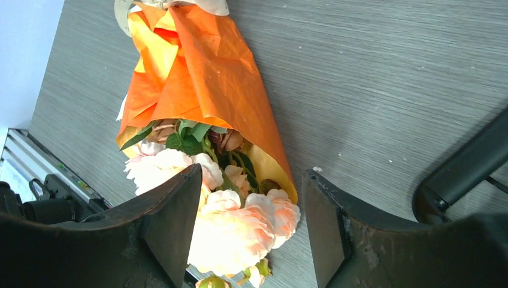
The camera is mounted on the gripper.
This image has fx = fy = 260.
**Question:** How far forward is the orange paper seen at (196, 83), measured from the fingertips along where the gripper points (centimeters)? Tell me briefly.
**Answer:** Around 7.7 centimetres to go.

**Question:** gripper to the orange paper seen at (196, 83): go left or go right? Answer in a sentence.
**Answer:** That's left.

